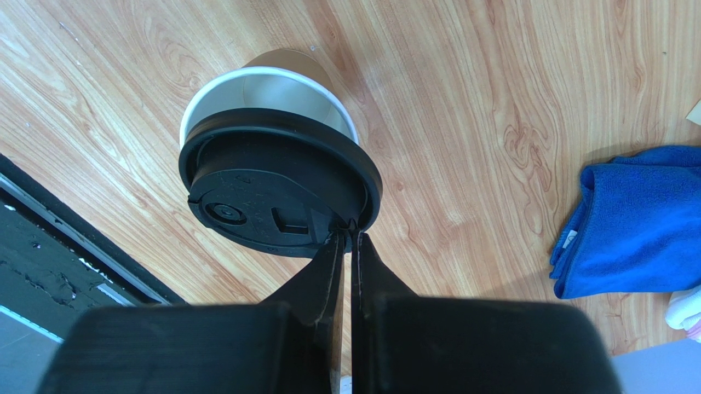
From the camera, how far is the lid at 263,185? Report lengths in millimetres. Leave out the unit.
133
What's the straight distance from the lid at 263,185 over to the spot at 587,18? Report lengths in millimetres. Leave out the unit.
244
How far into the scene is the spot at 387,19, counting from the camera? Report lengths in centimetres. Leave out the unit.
22.8
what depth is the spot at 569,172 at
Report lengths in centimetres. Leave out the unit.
30.4
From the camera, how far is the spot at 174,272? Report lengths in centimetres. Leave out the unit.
35.4
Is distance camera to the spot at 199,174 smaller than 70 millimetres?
No.
